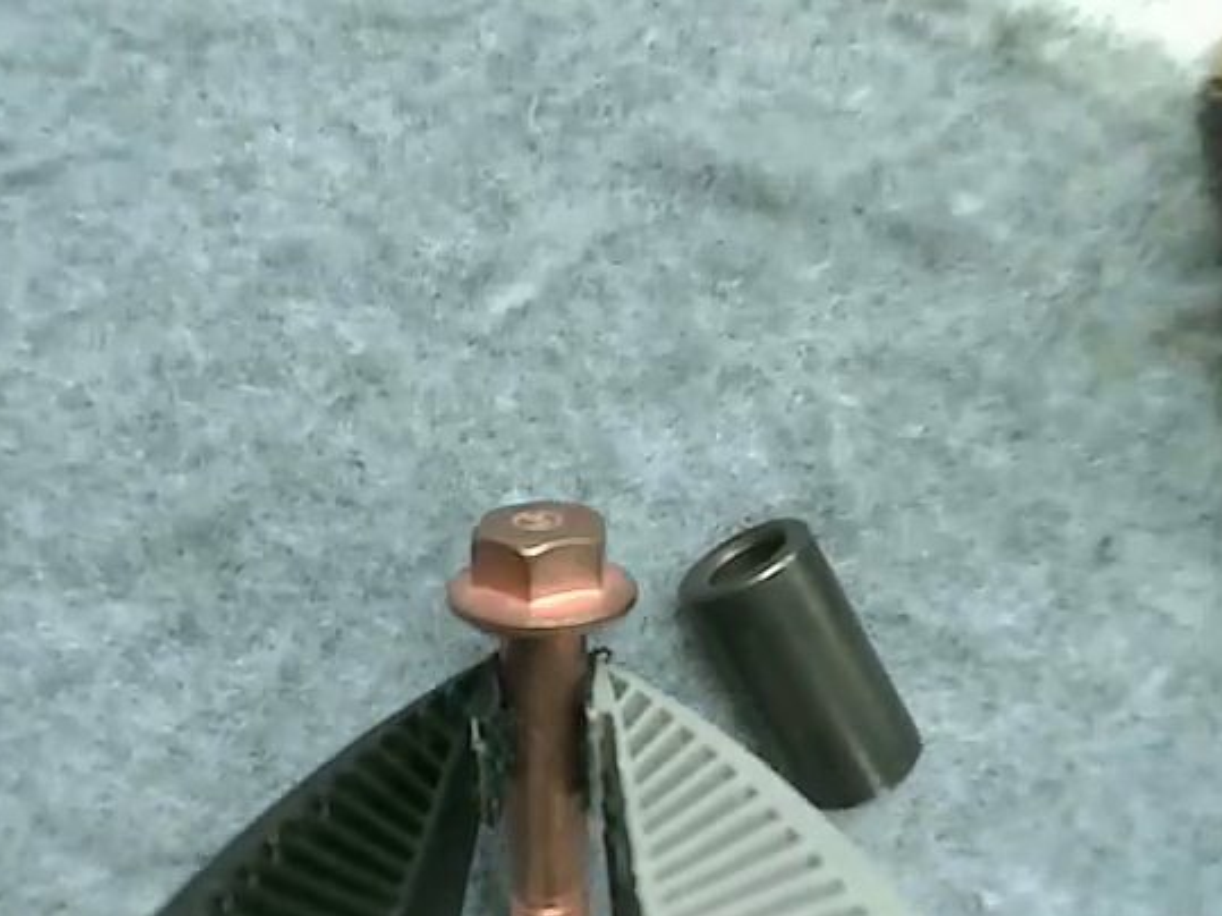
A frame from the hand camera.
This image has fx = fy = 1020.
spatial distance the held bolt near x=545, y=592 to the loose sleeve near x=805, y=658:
3 cm.
